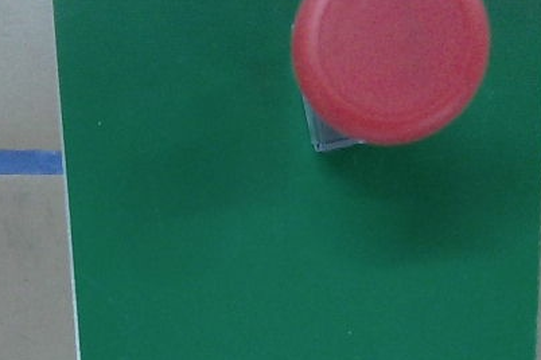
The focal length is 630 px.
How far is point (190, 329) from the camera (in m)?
0.201
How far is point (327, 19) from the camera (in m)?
0.127
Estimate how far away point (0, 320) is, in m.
0.271
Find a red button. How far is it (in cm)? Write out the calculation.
Position in the image: (390, 40)
Opposite edges: (292, 53), (489, 34)
Size in pixels = sqrt((489 - 292)^2 + (53 - 34)^2) = 198 px
Physical size ≈ 4.1 cm
Depth = focal length * physical size / size in pixels = 630 * 4.1 / 198 = 13.0 cm
